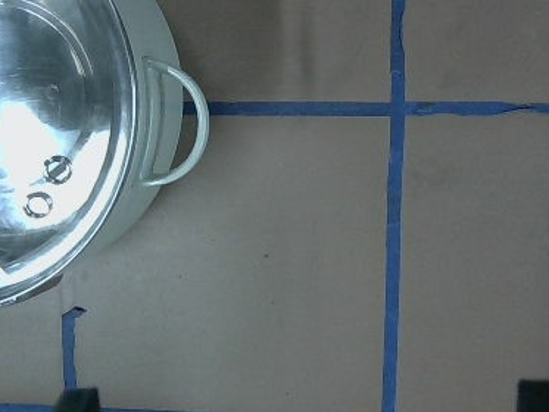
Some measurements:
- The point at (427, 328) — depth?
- 51.8 cm
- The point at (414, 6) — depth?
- 47.5 cm
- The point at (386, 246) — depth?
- 50.8 cm
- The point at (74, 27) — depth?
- 45.0 cm
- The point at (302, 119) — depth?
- 49.4 cm
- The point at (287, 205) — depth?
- 50.6 cm
